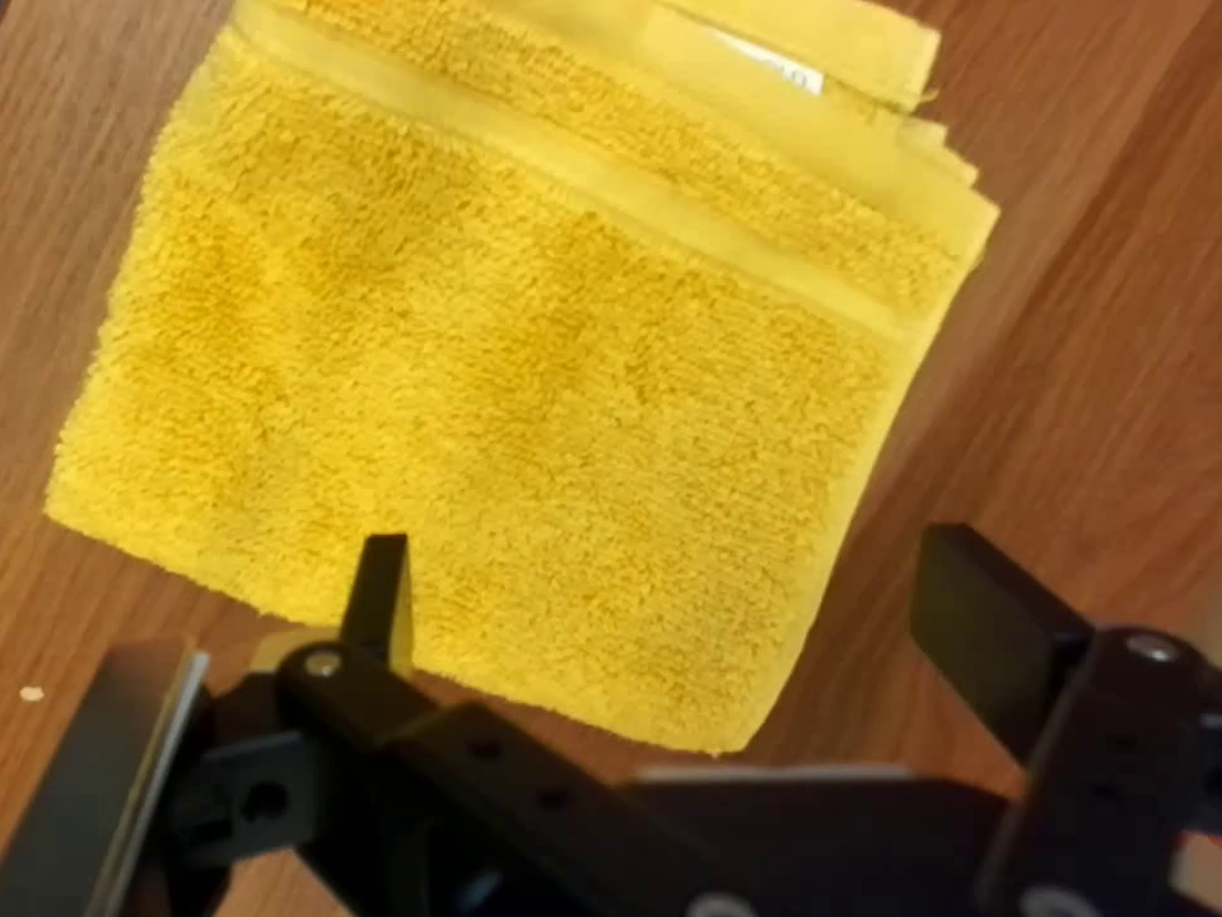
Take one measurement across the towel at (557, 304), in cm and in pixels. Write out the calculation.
Real size: about 18.9 cm
Edges: (149, 157), (891, 424)
Apparent size = sqrt((891 - 149)^2 + (424 - 157)^2) = 789 px
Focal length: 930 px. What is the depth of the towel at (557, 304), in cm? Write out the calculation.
Depth = focal length * real size / apparent size = 930 * 18.9 / 789 = 22.3 cm
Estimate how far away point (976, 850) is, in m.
0.083
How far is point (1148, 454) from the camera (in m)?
0.250
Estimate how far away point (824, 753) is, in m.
0.264
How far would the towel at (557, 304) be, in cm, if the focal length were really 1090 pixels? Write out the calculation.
Depth = focal length * real size / apparent size = 1090 * 18.9 / 789 = 26.1 cm
